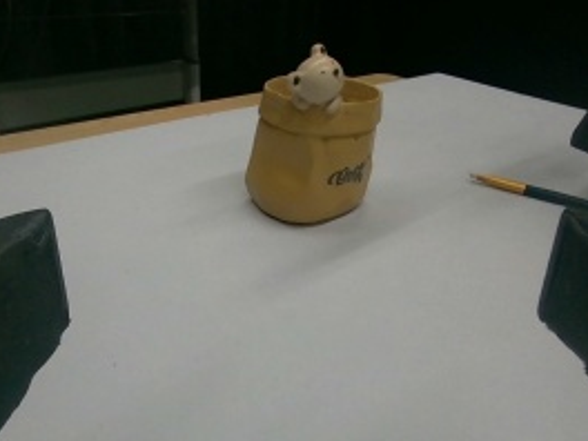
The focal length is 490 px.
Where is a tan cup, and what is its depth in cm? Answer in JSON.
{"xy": [312, 154], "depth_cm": 28.6}
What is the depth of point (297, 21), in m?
2.580
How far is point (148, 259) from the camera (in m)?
0.274
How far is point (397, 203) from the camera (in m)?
0.348
